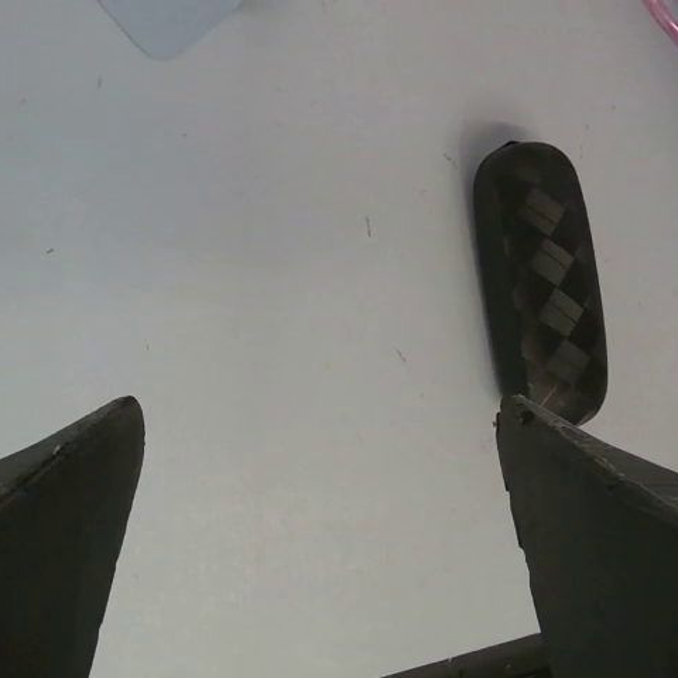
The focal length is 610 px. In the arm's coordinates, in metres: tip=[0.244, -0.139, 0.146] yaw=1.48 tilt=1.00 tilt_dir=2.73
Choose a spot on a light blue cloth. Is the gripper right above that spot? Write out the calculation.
Light blue cloth: pixel (174, 31)
Where the gripper would land: (188, 392)
Gap right in the image ≈ -0.009 m
Gap up in the image ≈ 0.164 m
Image right, in the arm's axes = (cos(yaw), sin(yaw)) = (cos(1.48), sin(1.48)) = (0.091, 0.996)
Image up, in the arm's axes = (-sin(yaw), cos(yaw)) = (-0.996, 0.091)
Move = gap right × image right + gap up × image up = -0.009 × (0.091, 0.996) + 0.164 × (-0.996, 0.091) = (-0.164, 0.006) m
New position = tip + move = (0.244, -0.139) + (-0.164, 0.006) = (0.080, -0.133) m
Length of the move = √((-0.164)² + 0.006²) = 0.164 m
Lined up (within 0.02 m)? 0.164 ≥ 0.02, so no
